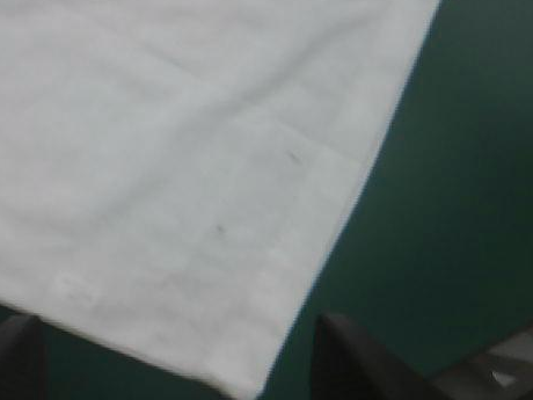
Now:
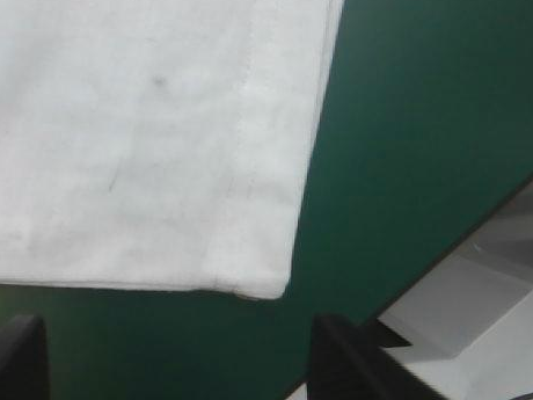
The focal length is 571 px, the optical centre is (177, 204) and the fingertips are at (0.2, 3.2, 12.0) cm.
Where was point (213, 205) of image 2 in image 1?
[225, 321]
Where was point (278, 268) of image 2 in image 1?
[256, 380]
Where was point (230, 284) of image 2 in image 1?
[219, 382]
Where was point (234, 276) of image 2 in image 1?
[224, 377]
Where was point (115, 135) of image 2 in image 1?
[179, 253]
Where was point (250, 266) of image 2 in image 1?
[237, 372]
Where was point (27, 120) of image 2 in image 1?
[126, 224]
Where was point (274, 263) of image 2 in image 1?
[254, 376]
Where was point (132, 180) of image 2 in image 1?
[179, 286]
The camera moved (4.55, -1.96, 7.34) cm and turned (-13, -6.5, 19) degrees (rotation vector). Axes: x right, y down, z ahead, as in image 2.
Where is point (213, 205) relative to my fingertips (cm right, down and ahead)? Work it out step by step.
Same point in image 1: (225, 321)
Lens distortion: small
With the camera's turn undone = (225, 321) rotated by (13, 6.5, -19) degrees = (303, 160)
Shift in x = 303 - 213 = 90 px
Pixels from centre = 303 - 177 = 126 px
Depth = (focal length * move right - pixels from centre * move ahead) / shift = (571 * 4.55 - 126 * 7.34) / 90 = (2598.05 - 924.84) / 90 = 1673.21 / 90 = 18.6 cm
Right of the camera = (x - centre x) * depth / focal length = (213 - 177) * 18.6 / 571 = 1.2 cm
Down from the camera = (y - centre y) * depth / focal length = (205 - 204) * 18.6 / 571 = 0.0 cm
Offset = (right, down, depth) - fingertips = (1.2, 0.0, 18.6) - (0.2, 3.2, 12.0) = (1.0, -3.2, 6.6) cm
Between the fingers? no
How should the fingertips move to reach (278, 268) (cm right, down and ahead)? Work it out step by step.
Same point in image 1: (256, 380)
Lens distortion: small
With the camera's turn undone = (256, 380) rotated by (13, 6.5, -19) degrees = (350, 205)
Shift in x = 350 - 278 = 72 px
Pixels from centre = 350 - 177 = 173 px
Depth = (focal length * move right - pixels from centre * move ahead) / shift = (571 * 4.55 - 173 * 7.34) / 72 = (2598.05 - 1269.82) / 72 = 1328.23 / 72 = 18.4 cm
Right of the camera = (x - centre x) * depth / focal length = (278 - 177) * 18.4 / 571 = 3.3 cm
Down from the camera = (y - centre y) * depth / focal length = (268 - 204) * 18.4 / 571 = 2.1 cm
Offset = (right, down, depth) - fingertips = (3.3, 2.1, 18.4) - (0.2, 3.2, 12.0) = (3.1, -1.1, 6.4) cm
Between the fingers? no
